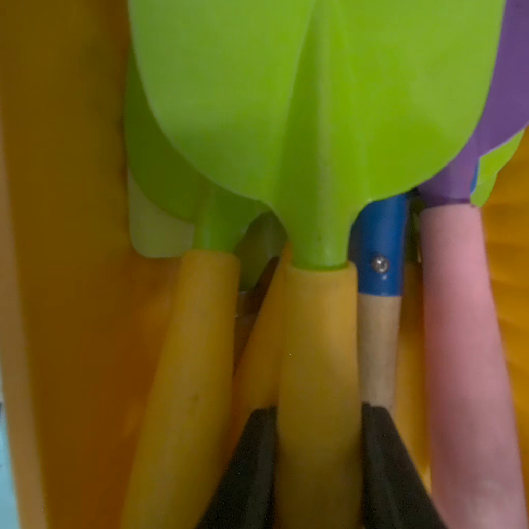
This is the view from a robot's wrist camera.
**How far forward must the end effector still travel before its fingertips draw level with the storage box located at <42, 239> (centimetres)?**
0.5

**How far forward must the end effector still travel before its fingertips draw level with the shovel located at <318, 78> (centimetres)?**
1.6

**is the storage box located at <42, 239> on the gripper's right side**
nope

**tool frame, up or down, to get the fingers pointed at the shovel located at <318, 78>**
up

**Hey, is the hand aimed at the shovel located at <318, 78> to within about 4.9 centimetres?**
nope

